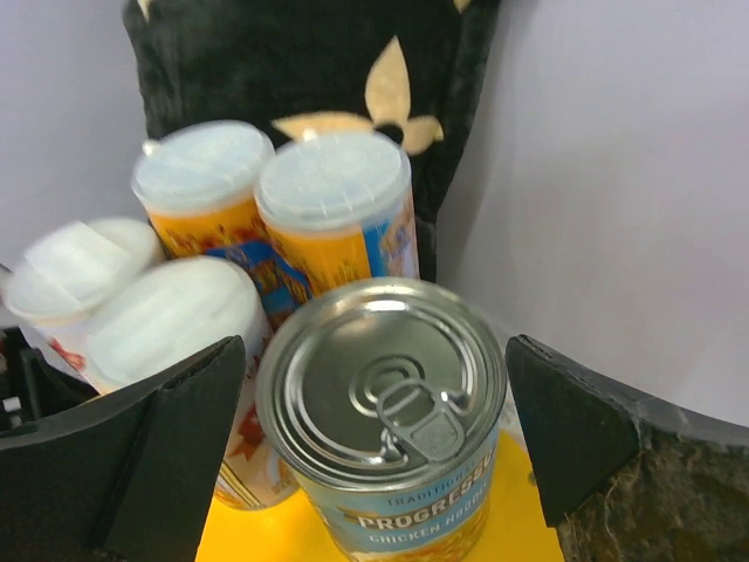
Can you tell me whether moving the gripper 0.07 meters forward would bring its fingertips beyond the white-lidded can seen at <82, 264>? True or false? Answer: true
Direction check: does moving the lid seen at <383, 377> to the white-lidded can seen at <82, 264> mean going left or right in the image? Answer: left
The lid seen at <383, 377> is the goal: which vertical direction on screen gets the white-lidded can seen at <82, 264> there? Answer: down
